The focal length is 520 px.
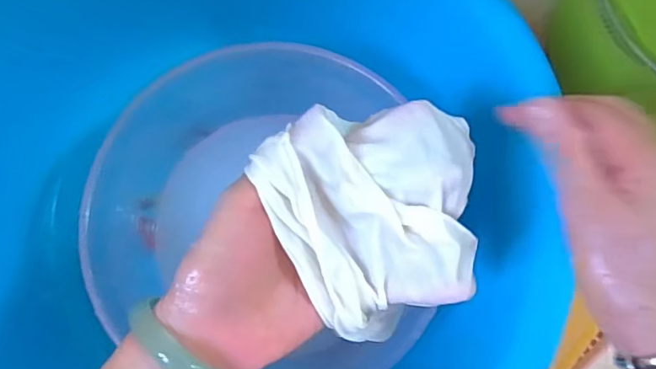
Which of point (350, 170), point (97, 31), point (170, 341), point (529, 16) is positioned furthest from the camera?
point (529, 16)

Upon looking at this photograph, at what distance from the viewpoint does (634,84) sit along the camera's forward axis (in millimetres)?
448

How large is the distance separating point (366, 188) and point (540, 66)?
187 mm

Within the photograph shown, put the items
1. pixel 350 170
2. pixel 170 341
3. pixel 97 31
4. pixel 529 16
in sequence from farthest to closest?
1. pixel 529 16
2. pixel 97 31
3. pixel 350 170
4. pixel 170 341

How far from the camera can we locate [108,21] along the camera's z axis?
1.582 ft

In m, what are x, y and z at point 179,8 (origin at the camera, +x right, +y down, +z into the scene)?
(-0.144, -0.171, 0.506)

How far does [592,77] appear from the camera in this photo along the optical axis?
1.566 ft

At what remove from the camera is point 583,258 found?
238mm

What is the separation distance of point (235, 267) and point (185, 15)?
35.7 cm

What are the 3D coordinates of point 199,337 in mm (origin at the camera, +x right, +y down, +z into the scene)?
(-57, 68, 232)

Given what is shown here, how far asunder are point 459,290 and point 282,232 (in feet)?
0.298

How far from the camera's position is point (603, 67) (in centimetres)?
46.5

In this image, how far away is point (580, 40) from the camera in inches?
18.85

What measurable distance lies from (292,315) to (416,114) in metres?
0.118

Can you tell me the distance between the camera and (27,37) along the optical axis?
43.4cm

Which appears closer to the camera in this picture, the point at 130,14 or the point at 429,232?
the point at 429,232

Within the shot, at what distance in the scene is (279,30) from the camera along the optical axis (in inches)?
19.96

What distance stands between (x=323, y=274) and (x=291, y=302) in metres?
0.021

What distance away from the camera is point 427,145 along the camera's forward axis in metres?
0.256

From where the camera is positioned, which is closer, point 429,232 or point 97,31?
point 429,232

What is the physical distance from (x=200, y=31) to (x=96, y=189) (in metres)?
0.200

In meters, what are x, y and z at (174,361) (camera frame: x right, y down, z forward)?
(-0.067, 0.078, 0.230)

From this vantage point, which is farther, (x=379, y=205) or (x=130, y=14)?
(x=130, y=14)
